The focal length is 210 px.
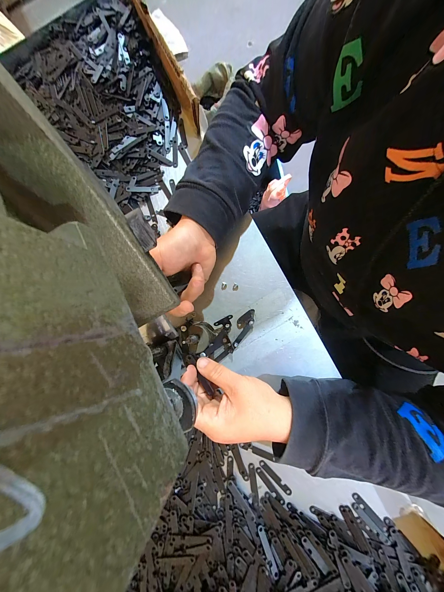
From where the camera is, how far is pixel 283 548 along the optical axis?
259 millimetres

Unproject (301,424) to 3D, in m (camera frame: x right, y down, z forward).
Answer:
(0.079, 0.127, 0.211)

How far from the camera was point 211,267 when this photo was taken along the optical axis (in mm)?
274

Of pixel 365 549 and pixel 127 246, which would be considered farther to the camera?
pixel 365 549

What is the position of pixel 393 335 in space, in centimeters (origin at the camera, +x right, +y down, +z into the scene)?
(21.7, 4.9, 26.9)

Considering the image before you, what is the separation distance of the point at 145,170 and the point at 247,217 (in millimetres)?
186

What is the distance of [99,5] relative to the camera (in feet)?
1.185

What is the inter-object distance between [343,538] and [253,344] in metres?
0.249

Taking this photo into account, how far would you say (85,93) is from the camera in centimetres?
35.0

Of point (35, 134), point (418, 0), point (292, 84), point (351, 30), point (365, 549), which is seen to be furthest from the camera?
point (365, 549)

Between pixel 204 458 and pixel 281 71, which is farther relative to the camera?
pixel 204 458

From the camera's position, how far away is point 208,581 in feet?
0.852

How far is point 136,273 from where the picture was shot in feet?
0.428

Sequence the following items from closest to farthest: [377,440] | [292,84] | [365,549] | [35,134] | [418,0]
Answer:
[35,134], [418,0], [377,440], [292,84], [365,549]

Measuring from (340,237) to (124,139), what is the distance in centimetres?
36.8

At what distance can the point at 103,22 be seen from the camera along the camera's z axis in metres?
0.354

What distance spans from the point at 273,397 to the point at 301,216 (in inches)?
15.46

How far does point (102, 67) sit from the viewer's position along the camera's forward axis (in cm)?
34.9

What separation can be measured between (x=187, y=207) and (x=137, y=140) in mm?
200

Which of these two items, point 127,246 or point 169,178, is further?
point 169,178

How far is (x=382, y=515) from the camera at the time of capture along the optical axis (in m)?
0.259

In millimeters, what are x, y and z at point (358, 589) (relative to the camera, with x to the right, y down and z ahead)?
(155, 334, 242)
